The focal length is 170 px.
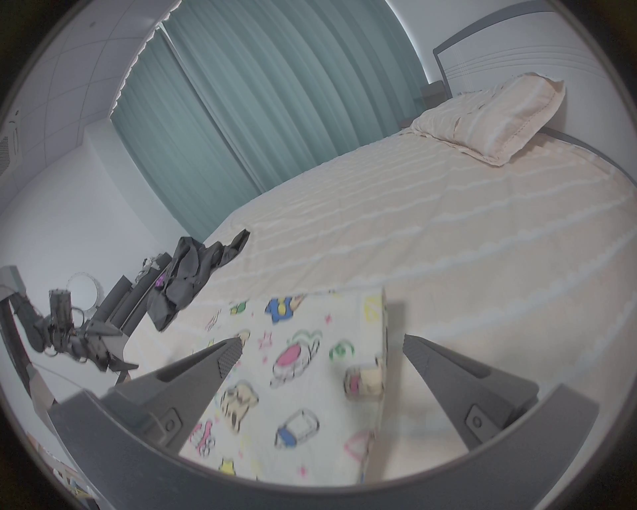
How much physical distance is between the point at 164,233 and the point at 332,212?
2.64 metres

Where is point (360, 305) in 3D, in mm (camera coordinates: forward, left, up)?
(153, -39, -46)

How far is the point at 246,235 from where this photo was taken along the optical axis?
59.9cm

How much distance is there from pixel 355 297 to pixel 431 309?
0.08 metres

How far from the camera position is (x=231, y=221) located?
44.18 inches

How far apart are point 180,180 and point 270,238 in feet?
7.12

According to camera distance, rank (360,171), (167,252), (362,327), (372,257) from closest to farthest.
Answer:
(362,327) → (372,257) → (360,171) → (167,252)

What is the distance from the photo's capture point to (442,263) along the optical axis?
173mm

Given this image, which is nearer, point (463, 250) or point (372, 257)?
point (463, 250)

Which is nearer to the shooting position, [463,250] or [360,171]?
[463,250]

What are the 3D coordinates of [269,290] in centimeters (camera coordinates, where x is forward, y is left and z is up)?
(30.2, 8.9, -6.3)

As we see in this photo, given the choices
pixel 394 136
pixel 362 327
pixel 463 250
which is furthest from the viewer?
pixel 394 136

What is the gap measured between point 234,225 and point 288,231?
0.65m

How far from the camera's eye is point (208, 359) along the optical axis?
0.197 feet

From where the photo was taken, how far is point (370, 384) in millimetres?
101

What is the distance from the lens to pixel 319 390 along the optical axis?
11.4 centimetres

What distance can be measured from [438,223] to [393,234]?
0.225ft

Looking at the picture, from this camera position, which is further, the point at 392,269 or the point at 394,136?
the point at 394,136

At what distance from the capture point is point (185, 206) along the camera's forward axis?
1.93m

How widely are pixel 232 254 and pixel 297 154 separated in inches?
48.90

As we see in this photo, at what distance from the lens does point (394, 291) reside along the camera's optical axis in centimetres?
18.3

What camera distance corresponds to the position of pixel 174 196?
1.83 meters

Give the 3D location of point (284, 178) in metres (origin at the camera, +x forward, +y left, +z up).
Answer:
(1.548, 0.325, 0.741)
